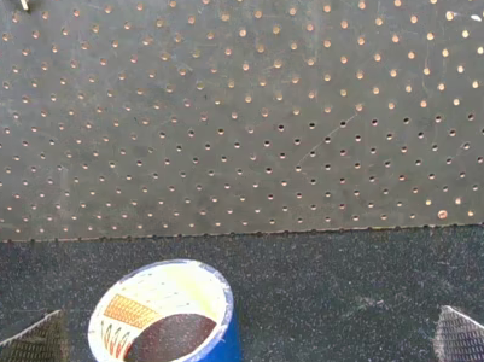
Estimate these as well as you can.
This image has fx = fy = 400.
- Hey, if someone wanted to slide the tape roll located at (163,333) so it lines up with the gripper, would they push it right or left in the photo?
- right
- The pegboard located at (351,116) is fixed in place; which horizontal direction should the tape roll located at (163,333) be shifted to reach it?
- right
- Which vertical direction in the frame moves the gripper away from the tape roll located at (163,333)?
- up
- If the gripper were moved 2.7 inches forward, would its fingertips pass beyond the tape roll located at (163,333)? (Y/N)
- N
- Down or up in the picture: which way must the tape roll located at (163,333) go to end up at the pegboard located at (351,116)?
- up
